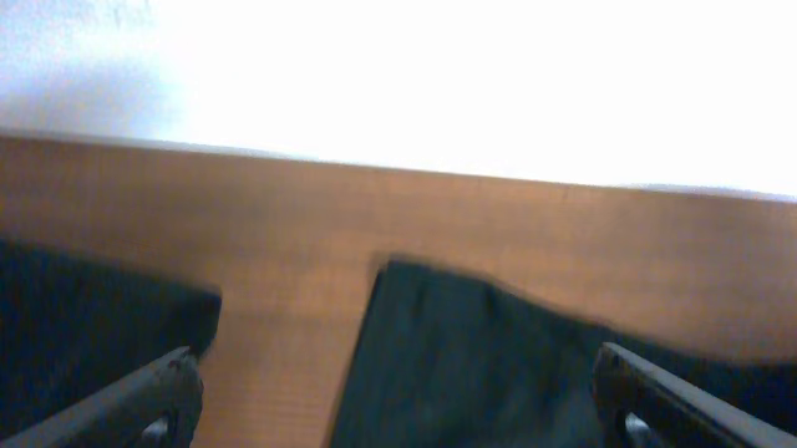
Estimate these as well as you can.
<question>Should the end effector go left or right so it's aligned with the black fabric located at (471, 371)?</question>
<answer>right</answer>
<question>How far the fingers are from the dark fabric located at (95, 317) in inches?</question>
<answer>approximately 7.5 inches</answer>
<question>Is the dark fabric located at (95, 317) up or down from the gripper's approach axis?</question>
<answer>down</answer>
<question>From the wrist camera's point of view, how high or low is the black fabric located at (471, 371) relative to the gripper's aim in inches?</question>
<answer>down: 5.8 inches</answer>
